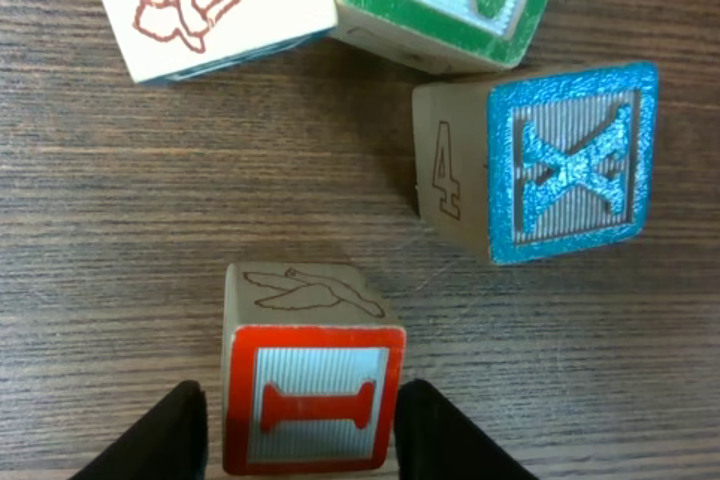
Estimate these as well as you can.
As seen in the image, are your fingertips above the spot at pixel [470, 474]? yes
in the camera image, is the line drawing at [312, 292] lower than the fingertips no
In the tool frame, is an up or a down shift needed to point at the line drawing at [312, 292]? up
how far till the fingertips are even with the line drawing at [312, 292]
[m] 0.008
